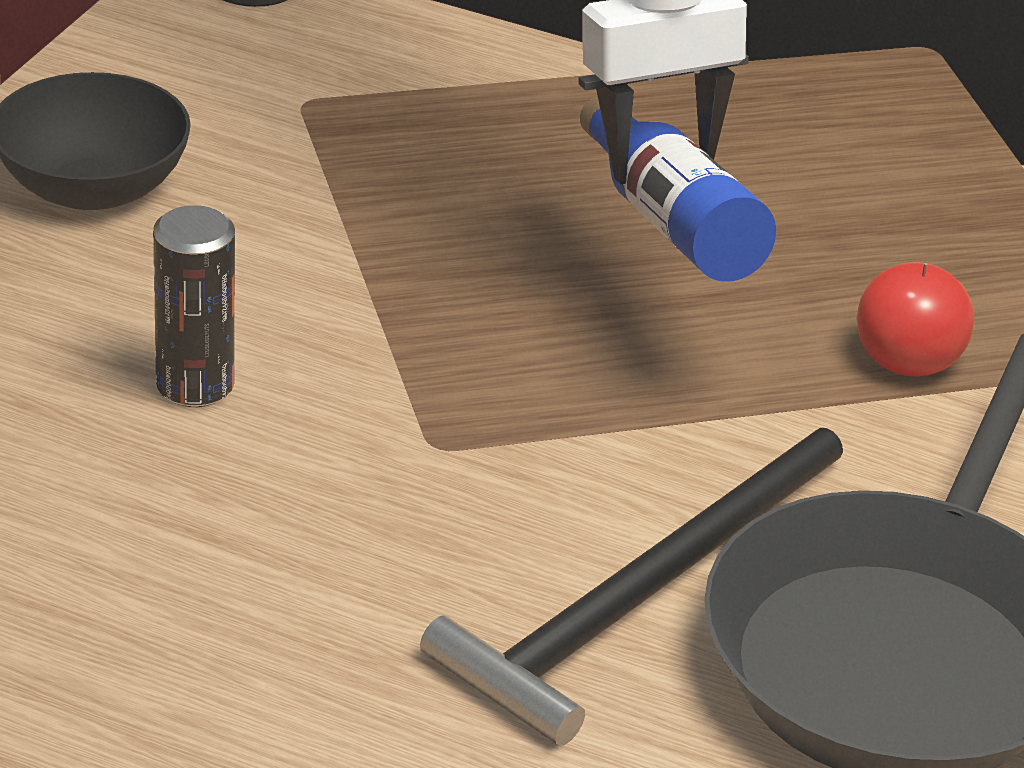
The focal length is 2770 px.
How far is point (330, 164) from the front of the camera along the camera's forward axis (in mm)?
2116

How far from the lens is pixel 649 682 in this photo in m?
1.69

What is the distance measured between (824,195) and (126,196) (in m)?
0.53

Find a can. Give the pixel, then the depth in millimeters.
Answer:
(194, 305), 1814 millimeters

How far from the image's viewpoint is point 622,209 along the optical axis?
6.866ft

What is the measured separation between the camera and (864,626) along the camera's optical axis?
5.689 ft

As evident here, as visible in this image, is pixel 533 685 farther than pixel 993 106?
No

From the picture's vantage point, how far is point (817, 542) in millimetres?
1769

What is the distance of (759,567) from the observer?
5.723ft

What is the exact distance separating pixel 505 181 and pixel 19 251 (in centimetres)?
37.3

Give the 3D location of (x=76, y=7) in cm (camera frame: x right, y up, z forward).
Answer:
(-56.6, 48.9, 360.0)

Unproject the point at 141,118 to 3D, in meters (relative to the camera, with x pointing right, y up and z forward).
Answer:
(-0.281, 0.201, 2.100)

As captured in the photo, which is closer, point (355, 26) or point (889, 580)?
point (889, 580)

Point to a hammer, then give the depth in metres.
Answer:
[615, 597], 1.711 metres

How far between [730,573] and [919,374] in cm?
28.3

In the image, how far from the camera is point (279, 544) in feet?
5.79

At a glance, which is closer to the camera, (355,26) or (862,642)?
(862,642)

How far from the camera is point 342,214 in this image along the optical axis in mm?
2064

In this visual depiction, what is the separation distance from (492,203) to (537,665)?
20.56 inches
